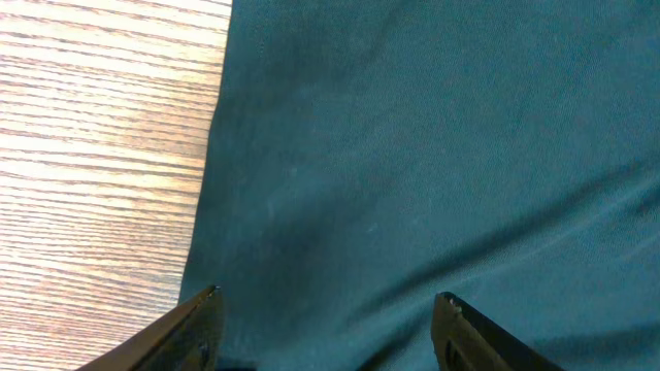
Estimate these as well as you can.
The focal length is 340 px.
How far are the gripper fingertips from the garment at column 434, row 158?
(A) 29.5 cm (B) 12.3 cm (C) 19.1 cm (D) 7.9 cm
(B) 12.3 cm
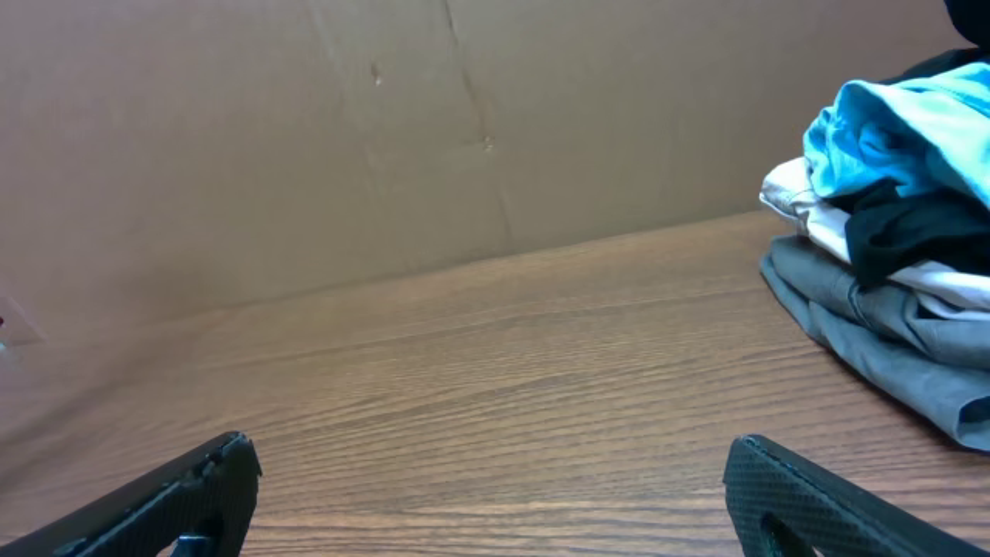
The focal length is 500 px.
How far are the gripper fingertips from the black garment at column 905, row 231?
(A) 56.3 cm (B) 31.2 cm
(B) 31.2 cm
